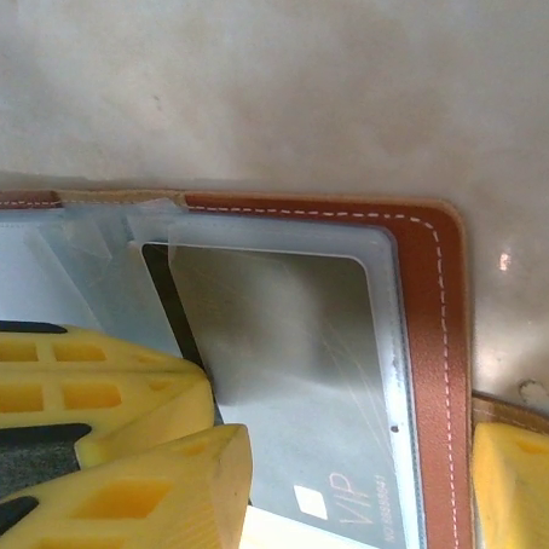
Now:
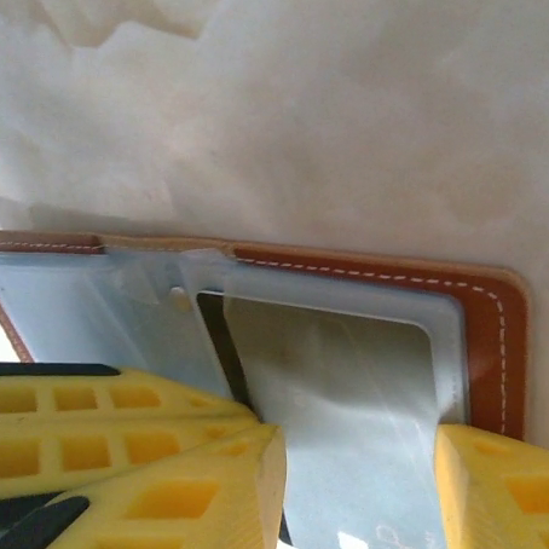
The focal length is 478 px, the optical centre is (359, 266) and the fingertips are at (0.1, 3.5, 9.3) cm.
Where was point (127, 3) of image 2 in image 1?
out of view
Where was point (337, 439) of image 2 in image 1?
[286, 388]
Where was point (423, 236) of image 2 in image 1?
[356, 170]
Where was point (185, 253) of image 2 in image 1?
[139, 205]
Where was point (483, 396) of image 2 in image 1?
[422, 331]
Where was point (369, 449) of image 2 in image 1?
[317, 395]
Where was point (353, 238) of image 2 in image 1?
[293, 177]
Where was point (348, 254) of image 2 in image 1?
[291, 194]
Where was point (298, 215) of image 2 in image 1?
[240, 158]
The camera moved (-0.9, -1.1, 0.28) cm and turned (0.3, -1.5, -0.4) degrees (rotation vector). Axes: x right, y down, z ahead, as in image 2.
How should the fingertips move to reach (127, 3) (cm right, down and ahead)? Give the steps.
Match in image 1: out of view, so can't triangulate
Depth ≈ 8.4 cm
Right of the camera = (x − centre x) × depth / focal length = (127 − 359) × 8.4 / 478 = -4.1 cm
Down from the camera = (y − centre y) × depth / focal length = (3 − 266) × 8.4 / 478 = -4.6 cm
Offset = (right, down, depth) − fingertips = (-4.1, -4.6, 8.4) − (0.1, 3.5, 9.3) = (-4.2, -8.1, -0.9) cm
Is that point where the fingertips would close? no
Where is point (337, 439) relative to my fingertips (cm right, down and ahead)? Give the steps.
Match in image 1: (286, 388)
Lens distortion: small
Without the rotation = (286, 388) rotated by (-0.3, 1.5, 0.4) degrees = (298, 390)
Shift in y = 390 − 439 = -49 px
Pixels from centre = 390 − 266 = 124 px
Depth = (focal length × move down − pixels from centre × move ahead) / shift = (478 × (-1.1) − 124 × 0.28) / (-49) = (-525.8 − 34.72) / (-49) = -560.52 / (-49) = 11.4 cm
Right of the camera = (x − centre x) × depth / focal length = (337 − 359) × 11.4 / 478 = -0.5 cm
Down from the camera = (y − centre y) × depth / focal length = (439 − 266) × 11.4 / 478 = 4.1 cm
Offset = (right, down, depth) − fingertips = (-0.5, 4.1, 11.4) − (0.1, 3.5, 9.3) = (-0.6, 0.6, 2.1) cm
Is that point where the fingertips would close? no
